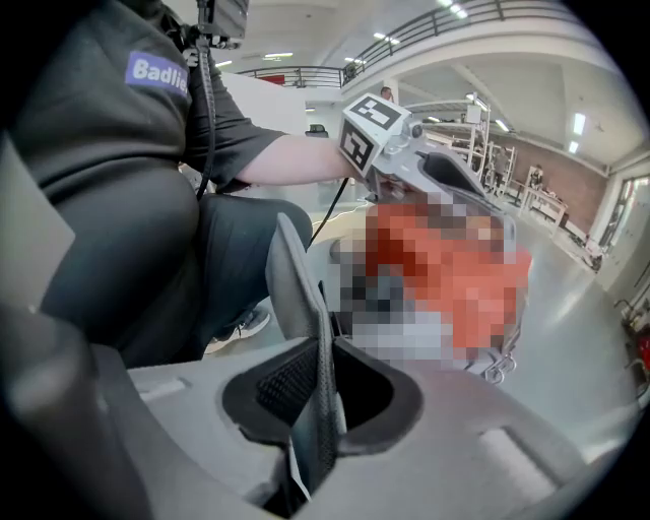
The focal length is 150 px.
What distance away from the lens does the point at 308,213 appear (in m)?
1.284

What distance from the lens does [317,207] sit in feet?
4.563

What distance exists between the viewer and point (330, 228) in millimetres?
1027

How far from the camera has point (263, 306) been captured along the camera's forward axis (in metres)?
0.582

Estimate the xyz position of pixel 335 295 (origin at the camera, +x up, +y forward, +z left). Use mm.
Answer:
(-128, 568, -40)

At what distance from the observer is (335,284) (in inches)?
23.87

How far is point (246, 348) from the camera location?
0.453m

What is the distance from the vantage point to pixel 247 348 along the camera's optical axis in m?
0.453

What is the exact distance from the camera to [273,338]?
478mm

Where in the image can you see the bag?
(295,284)
